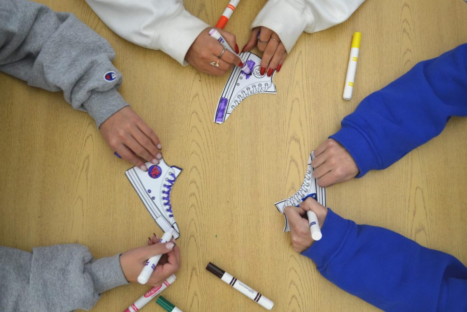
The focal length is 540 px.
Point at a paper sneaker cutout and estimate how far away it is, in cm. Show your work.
Pixel: (156, 192)
Endpoints: (146, 162), (174, 237)
Span in pixels = √((174 - 146)² + (237 - 162)²) = 80 px
Real span ≈ 14.6 cm
Distance from the camera = focal length · real span / span in pixels = 540 · 14.6 / 80 = 98.5 cm
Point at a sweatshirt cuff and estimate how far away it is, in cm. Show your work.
Pixel: (329, 239)
Endpoints: (316, 266), (341, 217)
Span in pixels = √((341 - 316)² + (266 - 217)²) = 55 px
Real span ≈ 9.7 cm
Distance from the camera = focal length · real span / span in pixels = 540 · 9.7 / 55 = 95.2 cm
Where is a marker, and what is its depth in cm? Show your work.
Pixel: (352, 66)
Endpoints: (346, 100), (357, 31)
Span in pixels = √((357 - 346)² + (100 - 31)²) = 70 px
Real span ≈ 13.3 cm
Distance from the camera = focal length · real span / span in pixels = 540 · 13.3 / 70 = 102.6 cm
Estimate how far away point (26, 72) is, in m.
0.97
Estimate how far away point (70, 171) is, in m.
0.99
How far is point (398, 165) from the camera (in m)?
1.02
